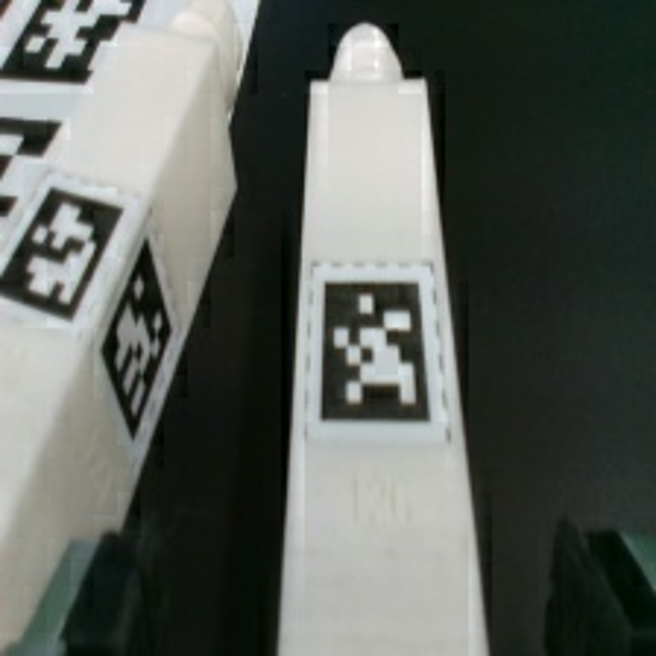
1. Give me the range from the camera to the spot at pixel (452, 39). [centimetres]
It's roughly 18.3 centimetres from the lens.
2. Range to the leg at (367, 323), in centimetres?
I'd say 8.8 centimetres.
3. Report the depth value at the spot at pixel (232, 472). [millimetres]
111 millimetres or so.
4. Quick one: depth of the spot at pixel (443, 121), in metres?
Its depth is about 0.163 metres.
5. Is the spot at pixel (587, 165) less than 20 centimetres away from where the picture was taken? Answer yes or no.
Yes.
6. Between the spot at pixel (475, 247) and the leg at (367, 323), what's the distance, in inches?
It comes to 2.5 inches.
